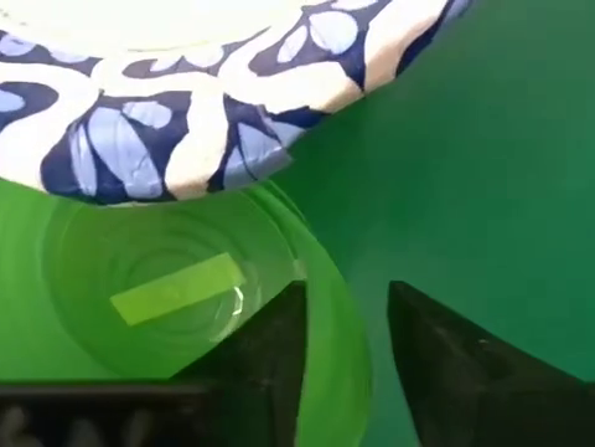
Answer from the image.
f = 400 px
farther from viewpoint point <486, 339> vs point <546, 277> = Point <546, 277>
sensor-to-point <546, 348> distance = 15.1 centimetres
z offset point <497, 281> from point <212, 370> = 8.1 centimetres
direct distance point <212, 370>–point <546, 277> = 12.9 centimetres
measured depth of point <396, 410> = 16.6 centimetres
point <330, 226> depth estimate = 13.6 centimetres
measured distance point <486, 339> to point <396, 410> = 11.2 centimetres
